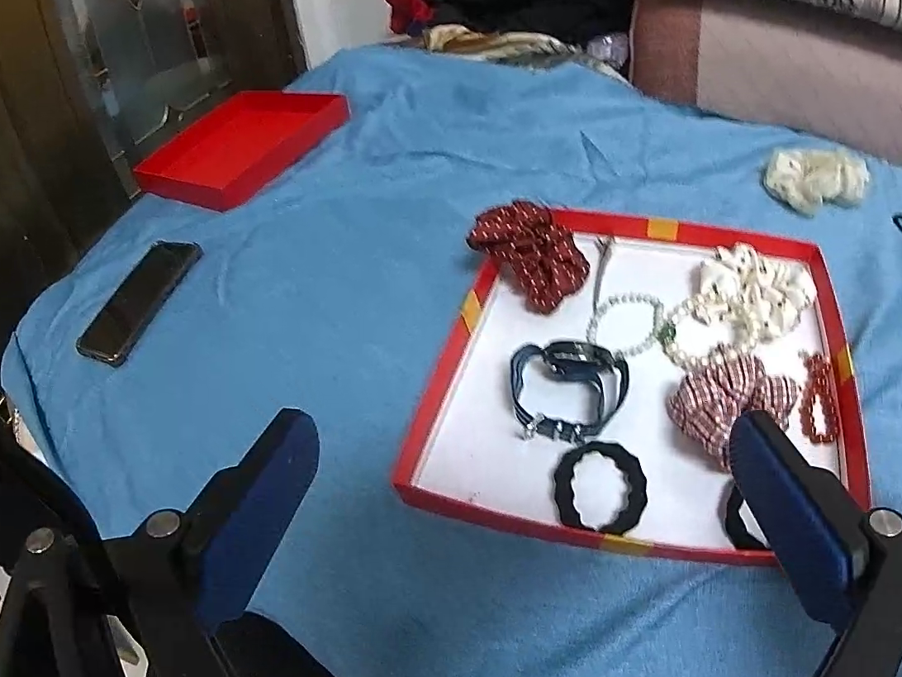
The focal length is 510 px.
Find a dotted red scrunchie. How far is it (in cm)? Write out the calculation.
Position in the image: (518, 232)
Edges: (490, 208), (572, 293)
Span in pixels = √((572 - 490)² + (293 - 208)²) = 118 px
True span ≈ 8.8 cm
Depth = focal length × true span / span in pixels = 510 × 8.8 / 118 = 38.0 cm
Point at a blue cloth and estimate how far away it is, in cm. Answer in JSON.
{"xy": [577, 669], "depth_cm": 18.9}
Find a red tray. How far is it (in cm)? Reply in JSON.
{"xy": [220, 161], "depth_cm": 58.8}
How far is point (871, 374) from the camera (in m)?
0.31
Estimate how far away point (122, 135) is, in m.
0.73
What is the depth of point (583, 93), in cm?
64.6
